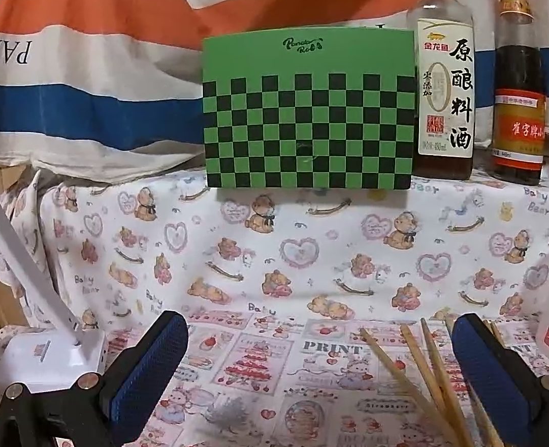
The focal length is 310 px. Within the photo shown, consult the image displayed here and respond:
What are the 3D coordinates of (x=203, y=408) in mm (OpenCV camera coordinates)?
(-58, 137, 202)

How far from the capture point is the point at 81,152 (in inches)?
11.86

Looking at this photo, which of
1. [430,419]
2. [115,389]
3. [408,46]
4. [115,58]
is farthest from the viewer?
[115,58]

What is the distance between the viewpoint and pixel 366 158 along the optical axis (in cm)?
23.4

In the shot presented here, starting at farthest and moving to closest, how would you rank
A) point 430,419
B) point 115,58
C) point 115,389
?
point 115,58 > point 430,419 > point 115,389

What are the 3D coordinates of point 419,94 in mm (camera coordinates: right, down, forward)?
(134, -123, 254)

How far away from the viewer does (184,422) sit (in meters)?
0.19

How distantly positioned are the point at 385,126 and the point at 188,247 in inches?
8.64

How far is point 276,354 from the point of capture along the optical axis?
0.26m

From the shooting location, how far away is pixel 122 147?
0.33 meters

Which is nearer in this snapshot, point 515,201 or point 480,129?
point 515,201

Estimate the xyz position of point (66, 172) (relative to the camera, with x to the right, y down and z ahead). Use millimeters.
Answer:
(-254, -60, 312)

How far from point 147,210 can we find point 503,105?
39.6 centimetres

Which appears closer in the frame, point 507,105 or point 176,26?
point 507,105

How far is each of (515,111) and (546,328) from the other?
22.2 cm

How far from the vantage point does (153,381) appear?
0.08m

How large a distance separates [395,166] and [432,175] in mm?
76

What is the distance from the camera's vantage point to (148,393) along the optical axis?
78 millimetres

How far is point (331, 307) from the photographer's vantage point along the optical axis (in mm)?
309

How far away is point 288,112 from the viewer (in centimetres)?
23.3

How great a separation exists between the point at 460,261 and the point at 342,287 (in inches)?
4.81

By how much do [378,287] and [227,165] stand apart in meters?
0.18

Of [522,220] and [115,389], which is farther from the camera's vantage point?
[522,220]
